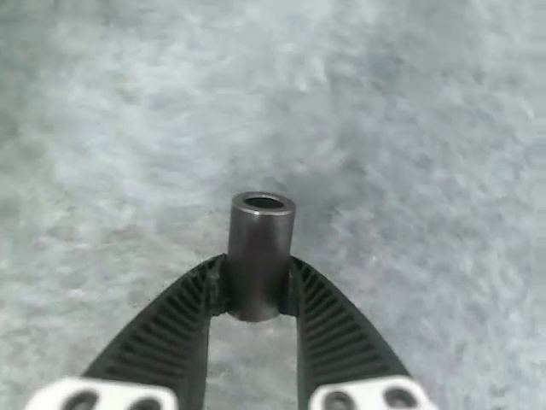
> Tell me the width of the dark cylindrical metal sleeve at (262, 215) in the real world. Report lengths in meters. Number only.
0.018
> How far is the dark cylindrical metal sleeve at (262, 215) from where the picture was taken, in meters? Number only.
0.109
